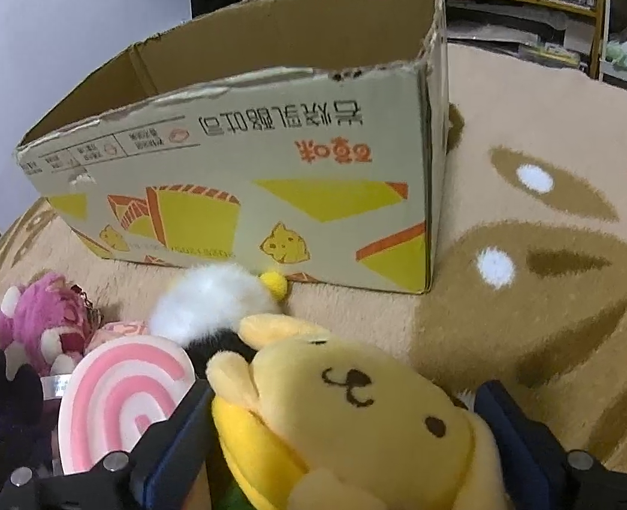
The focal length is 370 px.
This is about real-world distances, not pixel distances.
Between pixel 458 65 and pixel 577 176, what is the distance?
8.61 inches

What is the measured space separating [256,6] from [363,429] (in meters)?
0.249

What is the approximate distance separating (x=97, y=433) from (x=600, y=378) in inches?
7.78

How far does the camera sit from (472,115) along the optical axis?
0.265 metres

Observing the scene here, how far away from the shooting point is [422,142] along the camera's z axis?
0.340 feet

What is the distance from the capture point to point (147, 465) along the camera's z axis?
0.219 ft

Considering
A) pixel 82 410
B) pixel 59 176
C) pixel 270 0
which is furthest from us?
pixel 270 0

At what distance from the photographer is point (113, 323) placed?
0.622 feet

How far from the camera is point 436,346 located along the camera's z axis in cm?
15.0

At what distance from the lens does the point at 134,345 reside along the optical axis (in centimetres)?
12.1

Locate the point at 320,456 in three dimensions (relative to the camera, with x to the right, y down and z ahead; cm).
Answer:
(0.1, 4.5, 7.4)

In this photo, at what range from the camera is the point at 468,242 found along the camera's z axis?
180mm

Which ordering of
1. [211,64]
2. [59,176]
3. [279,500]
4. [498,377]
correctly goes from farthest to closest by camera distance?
[211,64]
[59,176]
[498,377]
[279,500]

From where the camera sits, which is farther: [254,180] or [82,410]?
[254,180]

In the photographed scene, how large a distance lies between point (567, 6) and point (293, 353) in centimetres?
106.7

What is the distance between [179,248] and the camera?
198 millimetres

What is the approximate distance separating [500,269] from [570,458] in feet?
0.388

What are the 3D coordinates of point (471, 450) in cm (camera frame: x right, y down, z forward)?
(3.7, 4.7, 7.4)

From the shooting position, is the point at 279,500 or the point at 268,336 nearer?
the point at 279,500

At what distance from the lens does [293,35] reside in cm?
21.8

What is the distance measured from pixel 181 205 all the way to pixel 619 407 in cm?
21.6

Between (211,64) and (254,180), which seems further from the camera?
(211,64)

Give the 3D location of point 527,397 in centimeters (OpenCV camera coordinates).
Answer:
(8.6, 5.7, 12.4)
